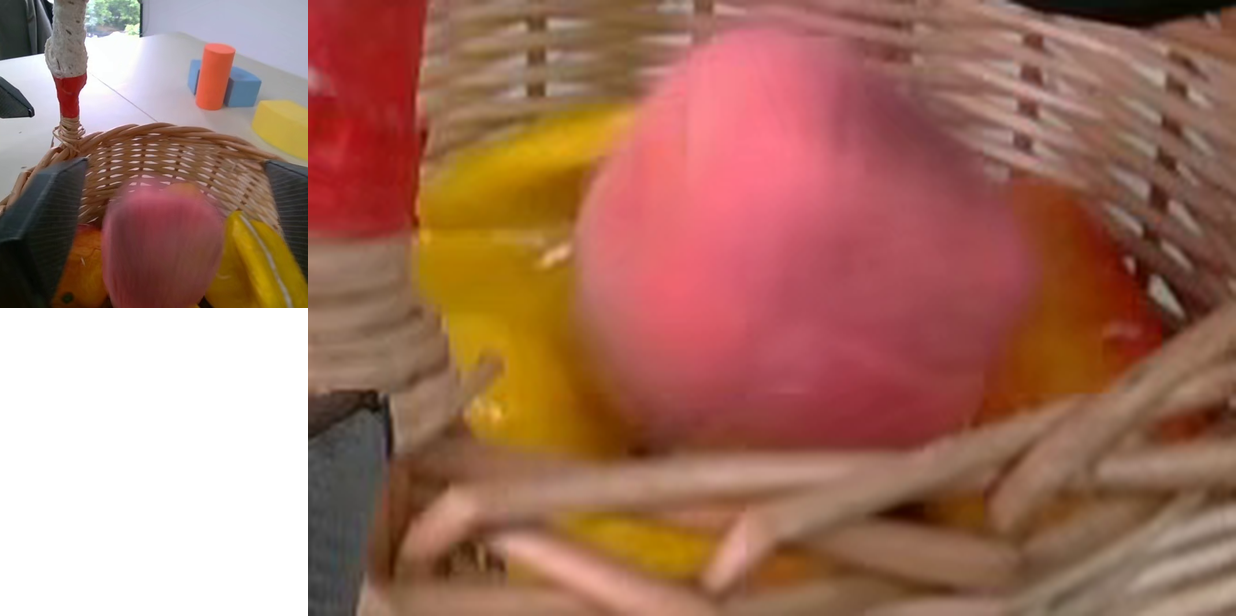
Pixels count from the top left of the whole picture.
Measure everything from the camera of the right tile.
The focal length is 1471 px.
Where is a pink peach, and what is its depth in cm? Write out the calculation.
Position in the image: (792, 243)
Endpoints: (573, 235), (1026, 235)
Size in the image = 1026 - 573 = 453 px
Actual size ≈ 6.9 cm
Distance = focal length × actual size / size in the image = 1471 × 6.9 / 453 = 22.4 cm
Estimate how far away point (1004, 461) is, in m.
0.138
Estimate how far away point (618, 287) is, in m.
0.221
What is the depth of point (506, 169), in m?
0.273
